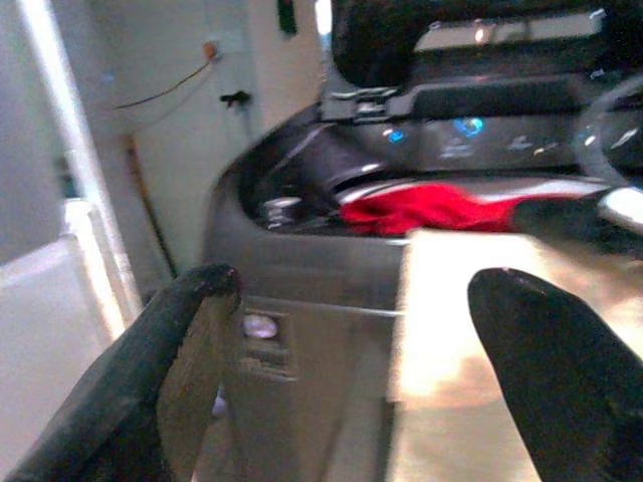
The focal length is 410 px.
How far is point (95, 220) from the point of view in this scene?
267 mm

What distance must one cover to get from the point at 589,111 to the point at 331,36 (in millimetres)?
346

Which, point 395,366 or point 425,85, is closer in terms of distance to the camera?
point 395,366

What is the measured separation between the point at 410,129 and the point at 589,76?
0.224 meters

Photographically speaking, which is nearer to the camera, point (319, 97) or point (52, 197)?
point (52, 197)

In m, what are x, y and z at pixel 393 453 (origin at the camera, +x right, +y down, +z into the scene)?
(0.046, 0.148, 0.289)

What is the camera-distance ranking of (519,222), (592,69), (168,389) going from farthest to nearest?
(592,69) > (519,222) > (168,389)

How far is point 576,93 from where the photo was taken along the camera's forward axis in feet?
1.696

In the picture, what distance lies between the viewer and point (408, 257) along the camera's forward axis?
0.235 meters

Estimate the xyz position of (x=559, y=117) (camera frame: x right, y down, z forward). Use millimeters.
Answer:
(305, -166, 534)

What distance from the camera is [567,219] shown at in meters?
0.200

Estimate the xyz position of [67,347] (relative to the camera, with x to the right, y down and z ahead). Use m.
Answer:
(-0.167, 0.067, 0.261)

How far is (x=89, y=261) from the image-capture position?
27.0 centimetres

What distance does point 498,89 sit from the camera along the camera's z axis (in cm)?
53.2

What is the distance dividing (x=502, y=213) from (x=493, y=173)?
14.56 inches

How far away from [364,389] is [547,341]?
0.220 meters

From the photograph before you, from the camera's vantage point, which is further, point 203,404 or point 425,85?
point 425,85

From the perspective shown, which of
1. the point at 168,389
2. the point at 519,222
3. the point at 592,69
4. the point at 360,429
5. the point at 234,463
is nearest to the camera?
the point at 168,389

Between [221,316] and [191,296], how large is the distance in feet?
0.038

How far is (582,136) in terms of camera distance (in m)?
0.537

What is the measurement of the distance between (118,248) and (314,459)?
22.1 centimetres

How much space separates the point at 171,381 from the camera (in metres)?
0.062

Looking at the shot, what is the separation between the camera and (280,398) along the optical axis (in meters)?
0.310
